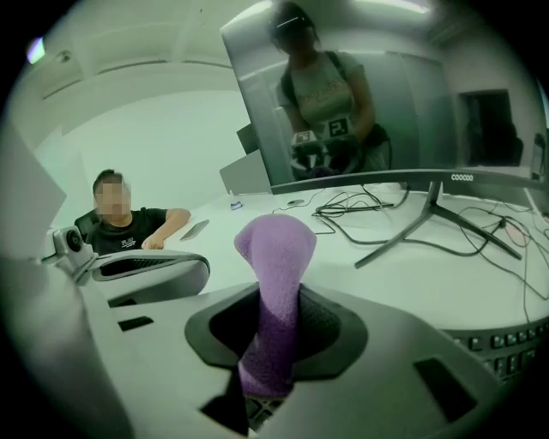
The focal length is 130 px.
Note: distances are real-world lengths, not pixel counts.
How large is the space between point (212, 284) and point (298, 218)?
26.3cm

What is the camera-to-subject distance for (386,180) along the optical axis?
0.460ft

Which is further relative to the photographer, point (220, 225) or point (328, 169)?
point (220, 225)

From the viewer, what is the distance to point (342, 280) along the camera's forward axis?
0.152 meters

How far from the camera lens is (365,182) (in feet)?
0.511

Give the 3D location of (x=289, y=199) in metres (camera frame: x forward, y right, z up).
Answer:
(0.543, 0.052, 0.084)

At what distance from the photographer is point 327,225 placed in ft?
0.924

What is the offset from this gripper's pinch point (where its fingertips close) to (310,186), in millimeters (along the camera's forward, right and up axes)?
(91, 59, 105)

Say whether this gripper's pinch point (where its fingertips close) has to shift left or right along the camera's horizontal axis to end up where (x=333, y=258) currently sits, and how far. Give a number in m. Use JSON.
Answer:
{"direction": "right", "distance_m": 0.096}

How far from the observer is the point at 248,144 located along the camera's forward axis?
820mm

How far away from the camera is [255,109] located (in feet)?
0.545

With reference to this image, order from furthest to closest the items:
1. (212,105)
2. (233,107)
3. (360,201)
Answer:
1. (233,107)
2. (212,105)
3. (360,201)

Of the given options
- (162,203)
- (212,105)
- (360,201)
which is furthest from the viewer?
(212,105)

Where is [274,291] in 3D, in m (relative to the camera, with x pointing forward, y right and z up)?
(0.084, -0.002, -0.050)

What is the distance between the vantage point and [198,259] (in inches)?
3.29

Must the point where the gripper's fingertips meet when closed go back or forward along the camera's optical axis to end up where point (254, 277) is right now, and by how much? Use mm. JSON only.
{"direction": "forward", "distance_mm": 96}

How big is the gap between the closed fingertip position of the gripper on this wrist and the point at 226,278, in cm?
15.0

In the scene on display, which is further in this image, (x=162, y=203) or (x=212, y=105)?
(x=212, y=105)

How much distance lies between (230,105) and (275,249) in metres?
2.682

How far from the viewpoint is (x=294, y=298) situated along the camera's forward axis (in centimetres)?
8.2

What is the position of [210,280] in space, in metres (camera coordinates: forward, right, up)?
(0.219, -0.128, -0.119)

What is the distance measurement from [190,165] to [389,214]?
7.032ft

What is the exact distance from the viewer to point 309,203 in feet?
1.423

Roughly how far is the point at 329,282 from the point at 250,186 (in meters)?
0.778

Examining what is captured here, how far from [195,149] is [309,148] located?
6.852 ft

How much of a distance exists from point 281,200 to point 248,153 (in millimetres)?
545

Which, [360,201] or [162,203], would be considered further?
[162,203]
